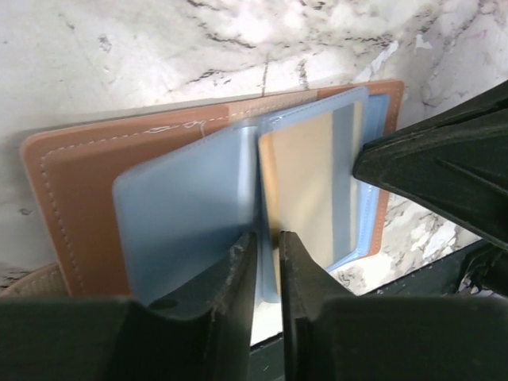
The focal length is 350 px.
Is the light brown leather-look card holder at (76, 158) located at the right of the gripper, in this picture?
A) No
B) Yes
A) No
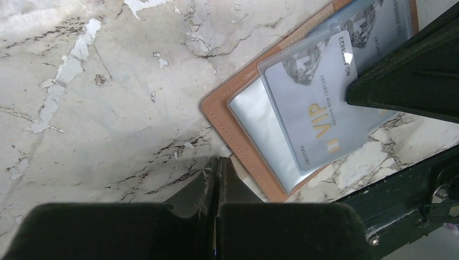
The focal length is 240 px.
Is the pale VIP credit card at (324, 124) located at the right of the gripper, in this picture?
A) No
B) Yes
B) Yes
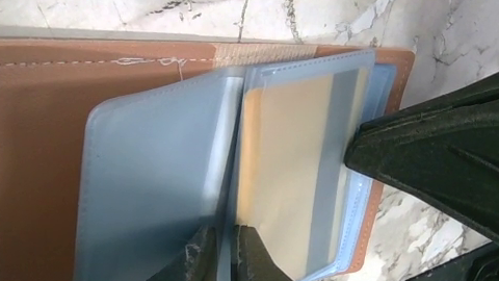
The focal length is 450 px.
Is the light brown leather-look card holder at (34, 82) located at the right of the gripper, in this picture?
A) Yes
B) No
B) No
